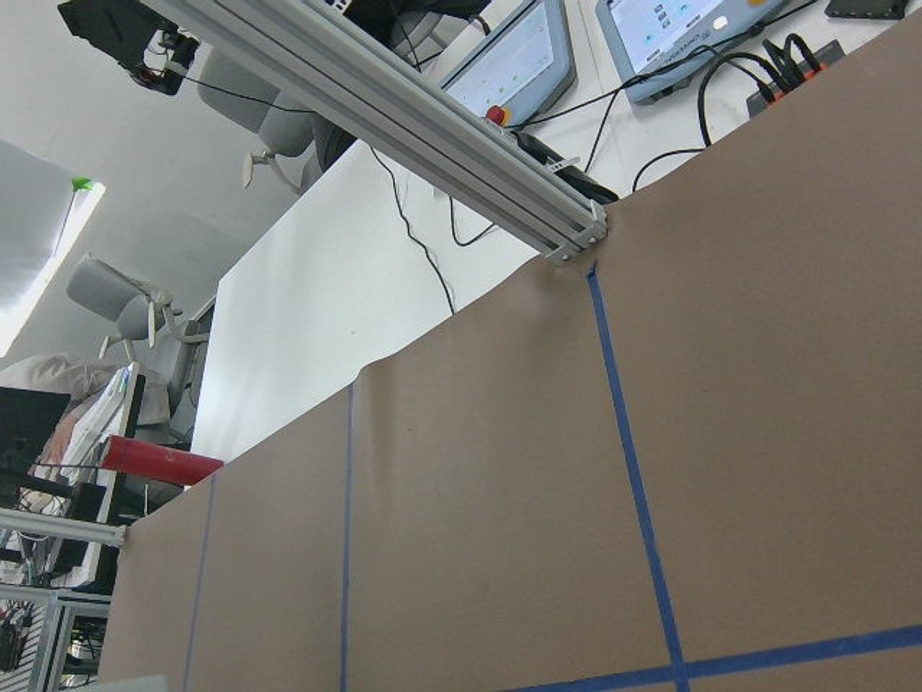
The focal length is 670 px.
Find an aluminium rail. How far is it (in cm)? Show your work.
Position in the image: (404, 124)
Endpoints: (360, 138), (408, 63)
Size in pixels = sqrt((408 - 360)^2 + (138 - 63)^2) = 89 px
True size: about 6.6 cm
Distance from the camera = focal length * true size / size in pixels = 670 * 6.6 / 89 = 49.7 cm
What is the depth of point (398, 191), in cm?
120.5
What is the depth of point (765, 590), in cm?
42.9
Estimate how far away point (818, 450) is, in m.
0.433
